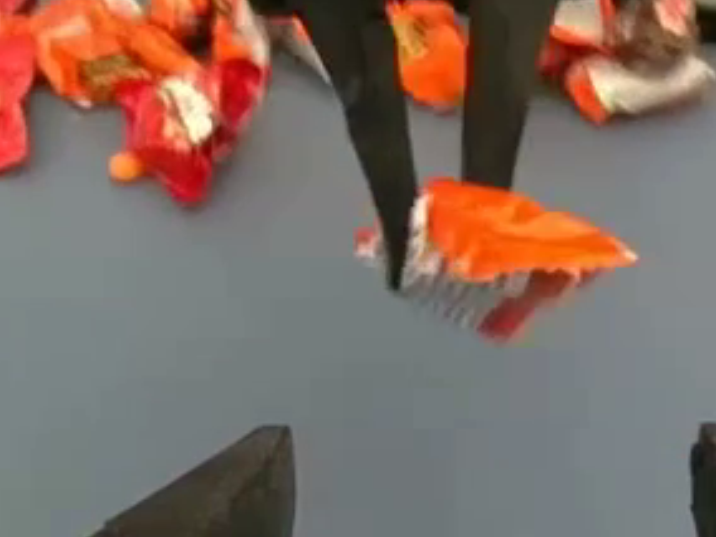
What depth would a depth sensor at the camera report for the spot at [505, 66] in cm? Round it.
Roughly 15 centimetres.

Say the depth of the spot at [321, 492]. [cm] Round it.
Roughly 24 centimetres.

How far off is the spot at [608, 432] from whoever took this picture in cm? Round it.
Roughly 25 centimetres.

Give me the depth of the spot at [66, 276]. [cm] Round it.
Roughly 31 centimetres.

Tell me how far into the scene the spot at [477, 523] sits, measured from the camera. [cm] Round it.
Roughly 23 centimetres.

how far between the spot at [687, 477] and the spot at [608, 432]
[cm] Round it.
Roughly 3 centimetres.

Give the depth of the spot at [687, 477] relative to the camera. [cm] Round it.
Roughly 24 centimetres.

Please report the distance between the lens and the spot at [205, 298]. [cm] Round it.
Roughly 30 centimetres.

